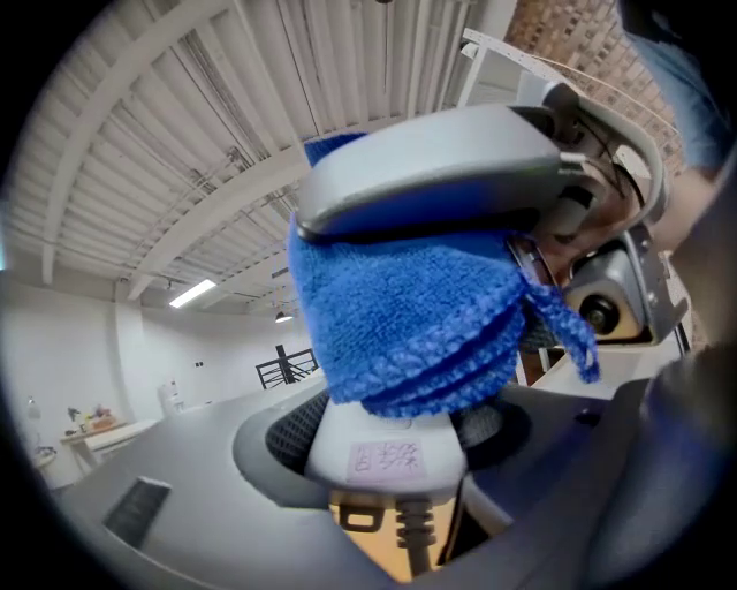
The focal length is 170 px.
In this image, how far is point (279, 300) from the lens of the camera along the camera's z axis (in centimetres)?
420.7

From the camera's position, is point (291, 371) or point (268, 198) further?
point (291, 371)

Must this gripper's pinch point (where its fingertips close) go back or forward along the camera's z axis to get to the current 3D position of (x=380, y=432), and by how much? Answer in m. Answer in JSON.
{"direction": "back", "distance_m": 0.065}

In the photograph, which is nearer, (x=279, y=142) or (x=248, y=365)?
(x=279, y=142)

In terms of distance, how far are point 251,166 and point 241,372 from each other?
12.958ft

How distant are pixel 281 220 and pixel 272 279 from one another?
5.968ft

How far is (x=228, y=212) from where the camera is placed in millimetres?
1429

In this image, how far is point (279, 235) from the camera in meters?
2.618

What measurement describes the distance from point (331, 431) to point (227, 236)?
3108 mm

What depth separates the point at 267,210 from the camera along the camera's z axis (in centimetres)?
201.6

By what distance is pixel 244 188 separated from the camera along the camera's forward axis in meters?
1.317

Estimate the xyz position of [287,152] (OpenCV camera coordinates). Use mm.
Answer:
(-907, -1381, 1342)

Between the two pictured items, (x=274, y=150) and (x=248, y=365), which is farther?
(x=248, y=365)

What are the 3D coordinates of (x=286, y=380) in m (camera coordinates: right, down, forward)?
(-1.853, 1.795, 3.029)

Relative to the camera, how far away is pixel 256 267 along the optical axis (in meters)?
2.990

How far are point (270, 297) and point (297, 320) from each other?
1002 millimetres

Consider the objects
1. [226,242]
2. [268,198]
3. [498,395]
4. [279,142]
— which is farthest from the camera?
[226,242]

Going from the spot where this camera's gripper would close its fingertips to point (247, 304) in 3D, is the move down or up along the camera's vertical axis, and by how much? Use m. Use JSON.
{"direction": "down", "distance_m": 0.312}

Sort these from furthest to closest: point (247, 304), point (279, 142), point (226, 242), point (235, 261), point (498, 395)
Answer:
point (247, 304) > point (235, 261) > point (226, 242) > point (279, 142) > point (498, 395)

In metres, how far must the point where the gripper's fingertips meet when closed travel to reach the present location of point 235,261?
3.690

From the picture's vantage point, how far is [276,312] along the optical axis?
4.775 m

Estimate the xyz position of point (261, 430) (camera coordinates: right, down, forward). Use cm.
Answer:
(-3.1, 3.7, 3.4)

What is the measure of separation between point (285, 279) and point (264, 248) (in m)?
1.049

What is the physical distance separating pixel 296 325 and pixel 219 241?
3127 millimetres

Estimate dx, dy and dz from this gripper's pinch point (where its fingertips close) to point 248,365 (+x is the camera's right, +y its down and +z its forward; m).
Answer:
(-3.046, 1.683, 3.213)

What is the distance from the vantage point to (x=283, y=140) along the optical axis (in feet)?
4.128

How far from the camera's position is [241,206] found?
57.24 inches
